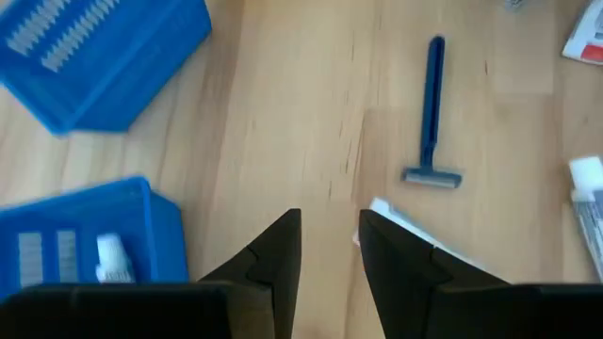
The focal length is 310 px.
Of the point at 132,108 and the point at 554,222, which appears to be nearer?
the point at 554,222

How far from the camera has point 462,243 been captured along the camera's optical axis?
212 millimetres

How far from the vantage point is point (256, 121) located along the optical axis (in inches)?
9.73

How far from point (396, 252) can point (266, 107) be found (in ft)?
0.644

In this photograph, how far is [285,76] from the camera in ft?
0.820

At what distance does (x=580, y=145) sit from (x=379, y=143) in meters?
0.138

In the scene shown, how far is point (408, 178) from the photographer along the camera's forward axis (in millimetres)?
209

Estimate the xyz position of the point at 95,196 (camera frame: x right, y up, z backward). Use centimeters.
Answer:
(-13.8, -1.6, -20.0)

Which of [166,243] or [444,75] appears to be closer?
[166,243]

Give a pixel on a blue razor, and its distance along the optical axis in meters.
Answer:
(432, 119), 0.222 meters

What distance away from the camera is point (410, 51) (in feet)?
0.783

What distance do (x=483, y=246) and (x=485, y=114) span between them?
0.313ft

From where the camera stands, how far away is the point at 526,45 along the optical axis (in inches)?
8.93

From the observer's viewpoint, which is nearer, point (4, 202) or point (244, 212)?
point (244, 212)

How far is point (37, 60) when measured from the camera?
0.258m

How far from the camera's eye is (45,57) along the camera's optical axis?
0.856ft

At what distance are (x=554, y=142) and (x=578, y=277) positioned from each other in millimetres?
91

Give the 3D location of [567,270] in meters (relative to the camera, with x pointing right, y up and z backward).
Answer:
(0.175, -0.065, -0.200)
